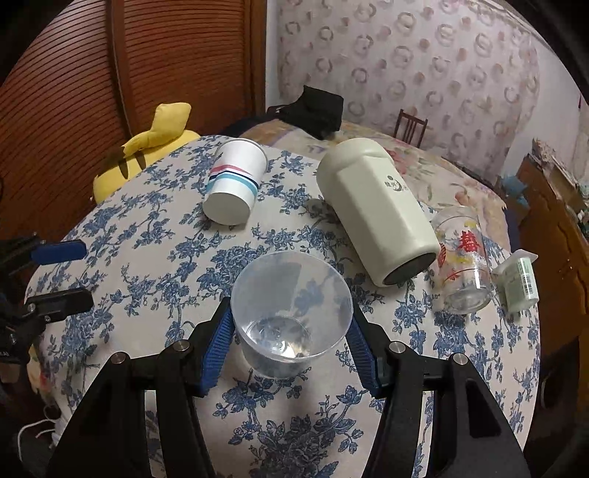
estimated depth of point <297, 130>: 100.5 cm
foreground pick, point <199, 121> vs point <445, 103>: Point <199, 121>
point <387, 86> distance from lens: 137.8 cm
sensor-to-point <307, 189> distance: 28.9 cm
